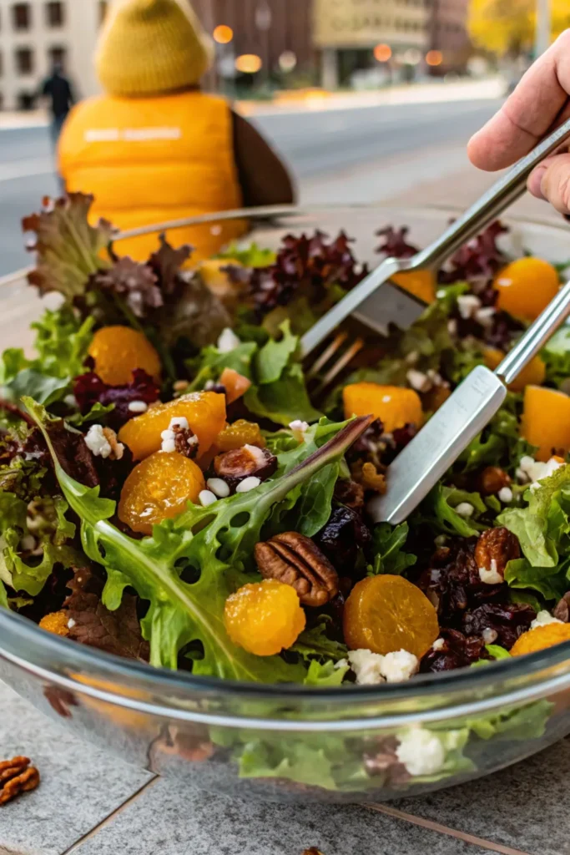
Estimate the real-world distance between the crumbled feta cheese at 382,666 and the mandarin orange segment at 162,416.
13.1 cm
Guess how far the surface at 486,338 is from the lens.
68.9 cm
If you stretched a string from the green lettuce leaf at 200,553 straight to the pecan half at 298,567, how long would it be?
3.2 cm
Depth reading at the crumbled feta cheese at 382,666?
44.1 cm
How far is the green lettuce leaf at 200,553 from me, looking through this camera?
45.6 cm
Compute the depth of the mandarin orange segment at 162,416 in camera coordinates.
51.5 cm
